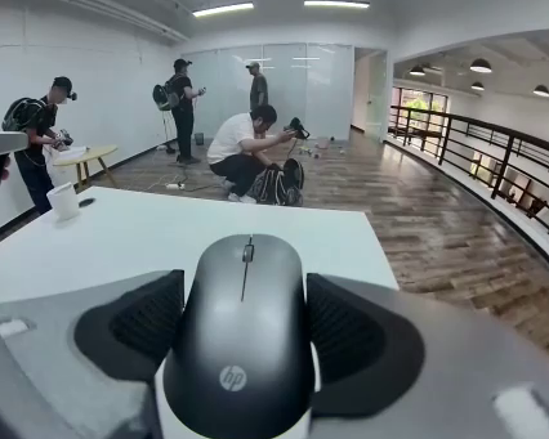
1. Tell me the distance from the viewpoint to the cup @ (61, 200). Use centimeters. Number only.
31.3
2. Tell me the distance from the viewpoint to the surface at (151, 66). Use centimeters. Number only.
277.5
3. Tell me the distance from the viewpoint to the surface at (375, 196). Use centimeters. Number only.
204.3
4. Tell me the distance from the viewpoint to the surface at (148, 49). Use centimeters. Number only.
253.6
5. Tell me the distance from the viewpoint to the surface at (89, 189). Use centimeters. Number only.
48.8
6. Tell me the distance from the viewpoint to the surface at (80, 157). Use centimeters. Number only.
96.3
